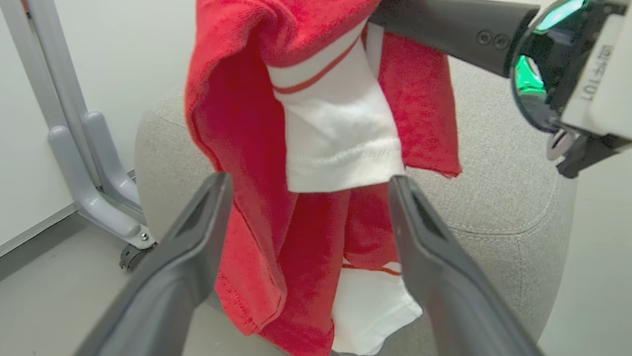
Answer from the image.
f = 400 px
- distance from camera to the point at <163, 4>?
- approx. 776 mm
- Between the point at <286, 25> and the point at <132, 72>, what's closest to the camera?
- the point at <286, 25>
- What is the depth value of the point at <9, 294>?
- approx. 658 mm
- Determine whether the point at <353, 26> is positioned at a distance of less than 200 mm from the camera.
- yep
